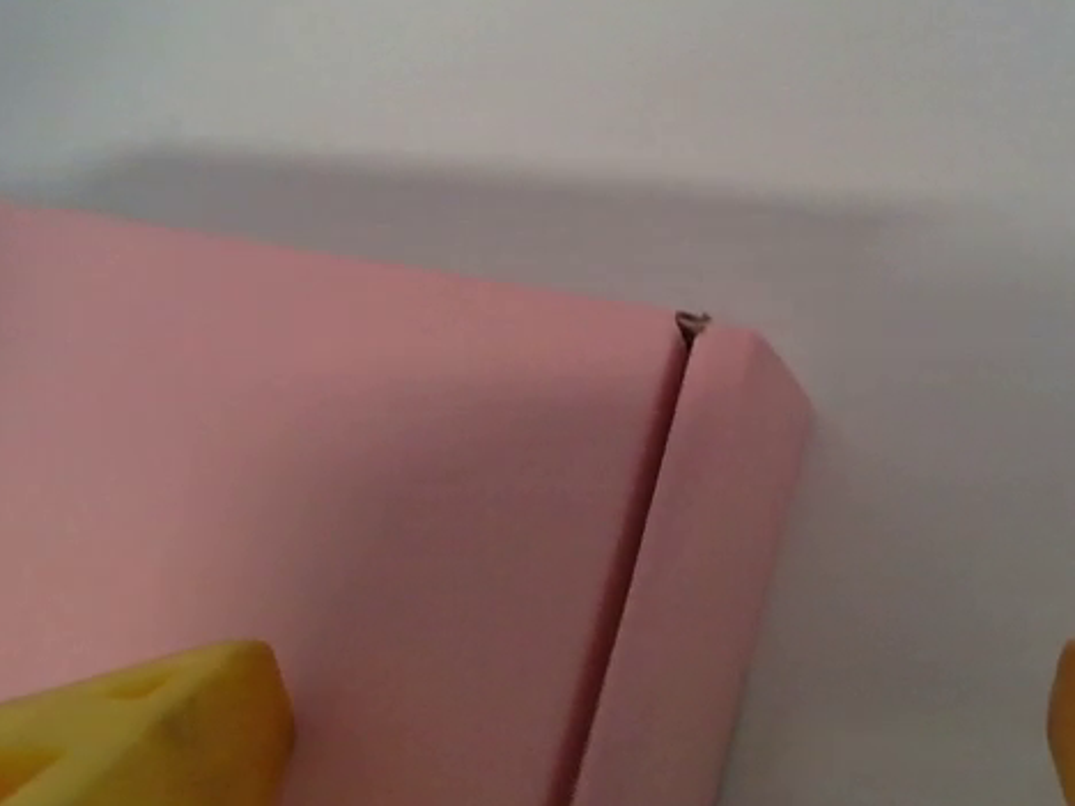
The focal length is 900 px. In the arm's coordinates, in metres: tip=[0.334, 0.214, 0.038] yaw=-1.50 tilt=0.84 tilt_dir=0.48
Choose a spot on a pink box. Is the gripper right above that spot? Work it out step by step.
Pink box: at (490, 504)
Spot straight below the gripper: (674, 677)
Error right in the image: about -0.016 m
Error up in the image: about 0.018 m
Image right, in the arm's axes = (cos(yaw), sin(yaw)) = (cos(-1.50), sin(-1.50)) = (0.071, -0.997)
Image up, in the arm's axes = (-sin(yaw), cos(yaw)) = (0.997, 0.071)
Move = error right * image right + error up * image up = -0.016 * (0.071, -0.997) + 0.018 * (0.997, 0.071) = (0.017, 0.017) m
New position = tip + move = (0.334, 0.214) + (0.017, 0.017) = (0.351, 0.231) m
Distance to move = sqrt(0.017^2 + 0.017^2) = 0.024 m
Lined up (within 0.02 m)? 0.024 >= 0.02, so no
